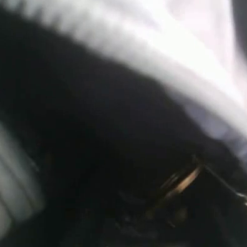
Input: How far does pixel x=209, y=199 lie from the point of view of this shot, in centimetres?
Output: 9.0 cm.
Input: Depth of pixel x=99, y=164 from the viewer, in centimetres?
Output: 10.4 cm.
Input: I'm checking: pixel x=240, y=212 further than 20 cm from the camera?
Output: No.
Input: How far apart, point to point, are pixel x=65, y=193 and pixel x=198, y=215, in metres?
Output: 0.041 m.
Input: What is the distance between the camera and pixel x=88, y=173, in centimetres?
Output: 10.6 cm.
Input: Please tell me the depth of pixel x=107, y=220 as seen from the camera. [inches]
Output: 3.8 in.
